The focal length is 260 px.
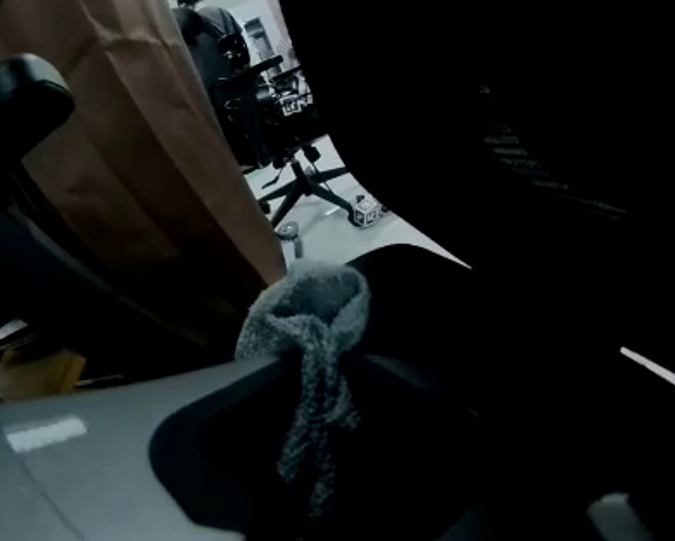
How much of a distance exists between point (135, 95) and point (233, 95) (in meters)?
0.56

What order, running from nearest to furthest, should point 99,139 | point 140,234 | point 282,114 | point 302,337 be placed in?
point 302,337
point 99,139
point 140,234
point 282,114

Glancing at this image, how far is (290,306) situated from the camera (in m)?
0.11

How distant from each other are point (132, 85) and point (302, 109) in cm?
67.2

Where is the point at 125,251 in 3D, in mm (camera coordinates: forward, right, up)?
(408, -396, 20)

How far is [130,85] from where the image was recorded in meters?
0.26

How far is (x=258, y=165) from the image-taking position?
91.0cm

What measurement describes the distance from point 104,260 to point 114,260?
2.0 cm

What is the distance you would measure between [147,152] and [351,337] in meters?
0.42

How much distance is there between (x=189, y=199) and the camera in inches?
15.45

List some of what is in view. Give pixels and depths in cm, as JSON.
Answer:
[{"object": "bunched grey cloth", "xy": [306, 310], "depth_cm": 11.0}]

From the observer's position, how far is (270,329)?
106 millimetres

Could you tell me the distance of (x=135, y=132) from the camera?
0.30 metres

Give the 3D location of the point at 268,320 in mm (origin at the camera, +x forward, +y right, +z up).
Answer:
(106, -28, -21)

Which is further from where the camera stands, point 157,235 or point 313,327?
point 157,235

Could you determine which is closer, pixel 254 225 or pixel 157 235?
pixel 157 235

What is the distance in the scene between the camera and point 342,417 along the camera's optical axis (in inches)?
3.90

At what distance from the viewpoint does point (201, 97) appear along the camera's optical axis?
1.462 feet
